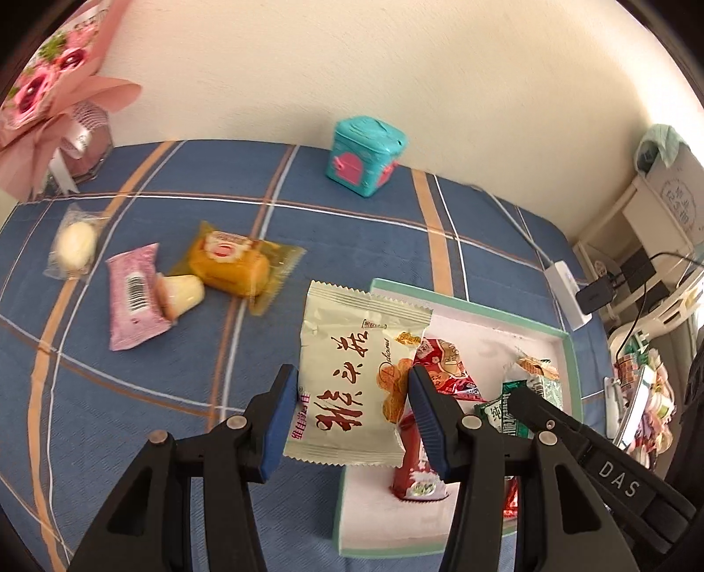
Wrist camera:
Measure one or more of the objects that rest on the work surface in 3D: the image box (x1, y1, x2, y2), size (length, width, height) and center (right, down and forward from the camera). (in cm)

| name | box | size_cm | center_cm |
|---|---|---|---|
| yellow wrapped cake | [169, 221, 305, 315] | [10.2, 6.8, 4.6] | [-10.4, -2.2, 22.3] |

